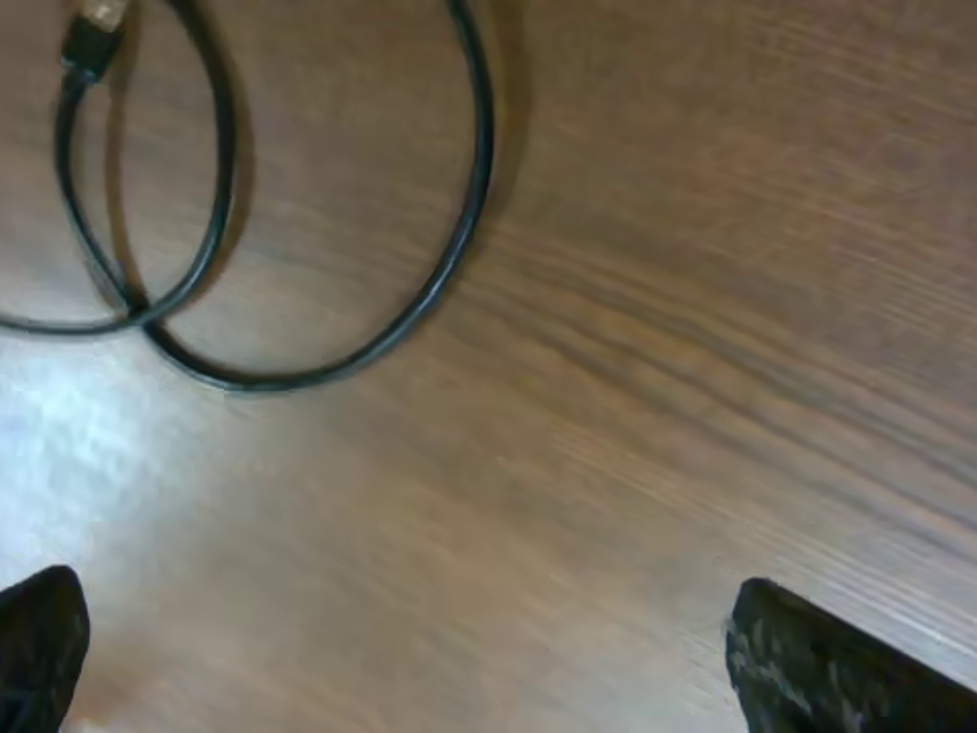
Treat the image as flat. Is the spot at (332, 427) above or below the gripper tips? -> above
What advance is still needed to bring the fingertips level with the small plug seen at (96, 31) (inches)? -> 7.4 in
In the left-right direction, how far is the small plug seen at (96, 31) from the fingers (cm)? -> left by 11.3 cm
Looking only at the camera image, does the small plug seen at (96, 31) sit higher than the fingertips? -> yes
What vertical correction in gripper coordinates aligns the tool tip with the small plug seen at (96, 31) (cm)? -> up by 8.3 cm
